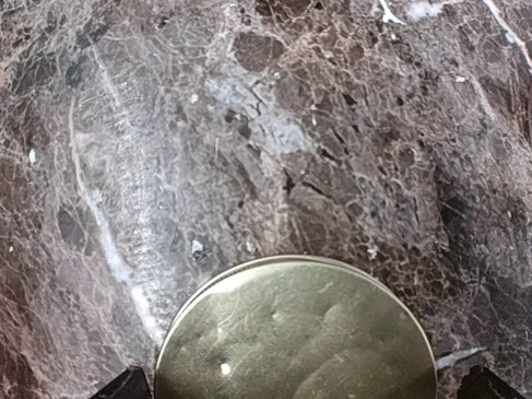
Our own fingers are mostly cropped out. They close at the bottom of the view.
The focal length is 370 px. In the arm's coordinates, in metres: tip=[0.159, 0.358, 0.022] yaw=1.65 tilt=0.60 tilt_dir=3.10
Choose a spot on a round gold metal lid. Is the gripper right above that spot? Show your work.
Round gold metal lid: at (294, 361)
Going straight down, the gripper lands at: (305, 393)
Gap right in the image ≈ -0.003 m
Gap up in the image ≈ 0.009 m
Image right, in the arm's axes = (cos(yaw), sin(yaw)) = (cos(1.65), sin(1.65)) = (-0.079, 0.997)
Image up, in the arm's axes = (-sin(yaw), cos(yaw)) = (-0.997, -0.079)
Move = gap right · image right + gap up · image up = -0.003 · (-0.079, 0.997) + 0.009 · (-0.997, -0.079) = (-0.009, -0.004) m
Target = tip + move = (0.159, 0.358) + (-0.009, -0.004) = (0.150, 0.354) m
Distance to move = √((-0.009)² + (-0.004)²) = 0.010 m
Lined up (within 0.02 m)? 0.010 < 0.02, so yes
